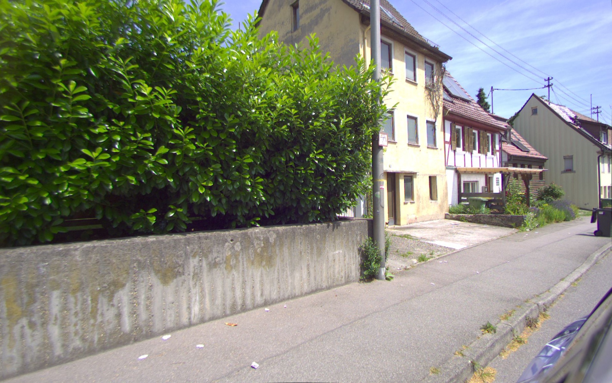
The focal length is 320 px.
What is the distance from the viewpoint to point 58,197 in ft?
8.40

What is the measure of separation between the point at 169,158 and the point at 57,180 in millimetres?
868

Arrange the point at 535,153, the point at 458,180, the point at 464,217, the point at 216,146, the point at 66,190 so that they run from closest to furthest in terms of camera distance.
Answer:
the point at 66,190 → the point at 216,146 → the point at 464,217 → the point at 458,180 → the point at 535,153

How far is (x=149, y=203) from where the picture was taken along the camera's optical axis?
3.40 meters

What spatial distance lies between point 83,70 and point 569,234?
533 inches

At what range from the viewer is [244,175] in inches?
144

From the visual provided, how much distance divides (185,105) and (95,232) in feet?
5.50

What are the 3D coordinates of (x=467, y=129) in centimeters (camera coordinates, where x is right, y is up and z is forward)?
(828, 282, 1584)

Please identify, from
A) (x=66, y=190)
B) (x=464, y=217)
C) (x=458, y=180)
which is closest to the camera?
(x=66, y=190)

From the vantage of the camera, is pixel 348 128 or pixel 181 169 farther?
pixel 348 128

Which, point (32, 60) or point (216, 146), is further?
point (216, 146)

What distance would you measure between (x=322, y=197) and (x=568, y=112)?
33610 millimetres

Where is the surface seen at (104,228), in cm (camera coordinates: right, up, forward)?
(-200, -40, 320)

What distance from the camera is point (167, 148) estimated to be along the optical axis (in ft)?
10.2

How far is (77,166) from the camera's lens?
2714 millimetres

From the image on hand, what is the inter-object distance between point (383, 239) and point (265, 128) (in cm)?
541

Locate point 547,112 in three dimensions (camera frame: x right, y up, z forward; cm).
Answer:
(1961, 582, 2529)

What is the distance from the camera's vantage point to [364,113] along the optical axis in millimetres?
4640

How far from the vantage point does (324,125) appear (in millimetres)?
4007

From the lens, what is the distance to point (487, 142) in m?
17.4

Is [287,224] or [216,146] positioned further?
[287,224]

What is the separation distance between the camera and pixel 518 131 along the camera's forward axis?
2529cm

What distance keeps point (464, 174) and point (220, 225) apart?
1467cm
